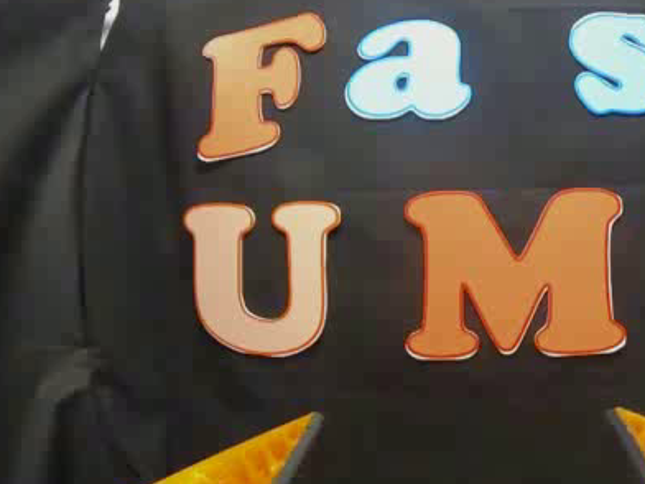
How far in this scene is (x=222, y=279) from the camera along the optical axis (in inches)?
37.84

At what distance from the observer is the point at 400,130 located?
2.969 ft

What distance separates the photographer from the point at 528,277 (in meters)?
0.810

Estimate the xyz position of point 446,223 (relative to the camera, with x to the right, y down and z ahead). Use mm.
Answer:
(199, -34, 853)

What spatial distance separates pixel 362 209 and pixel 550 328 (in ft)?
1.252

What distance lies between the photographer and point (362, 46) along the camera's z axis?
95.2 centimetres

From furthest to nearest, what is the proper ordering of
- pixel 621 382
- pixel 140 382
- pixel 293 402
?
pixel 140 382 > pixel 293 402 > pixel 621 382

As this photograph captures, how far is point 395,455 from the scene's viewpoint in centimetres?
84.0

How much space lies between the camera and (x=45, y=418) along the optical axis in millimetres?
879

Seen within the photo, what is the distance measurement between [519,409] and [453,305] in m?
0.227

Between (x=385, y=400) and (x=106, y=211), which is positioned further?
(x=106, y=211)

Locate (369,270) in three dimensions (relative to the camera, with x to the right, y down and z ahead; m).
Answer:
(0.076, 0.054, 0.887)

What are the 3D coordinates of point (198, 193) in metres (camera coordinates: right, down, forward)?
(-0.239, -0.099, 1.005)

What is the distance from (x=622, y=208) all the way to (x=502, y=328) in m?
0.306

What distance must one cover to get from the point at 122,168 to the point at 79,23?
467 millimetres

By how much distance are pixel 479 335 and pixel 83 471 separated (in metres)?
0.831

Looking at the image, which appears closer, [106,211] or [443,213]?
[443,213]

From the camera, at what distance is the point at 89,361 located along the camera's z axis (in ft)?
3.303

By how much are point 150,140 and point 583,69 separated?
855 millimetres

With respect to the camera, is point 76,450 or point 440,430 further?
point 76,450

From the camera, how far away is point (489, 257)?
0.830m

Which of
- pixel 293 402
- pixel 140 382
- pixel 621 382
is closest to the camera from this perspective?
pixel 621 382

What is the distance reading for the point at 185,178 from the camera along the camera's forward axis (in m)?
1.020
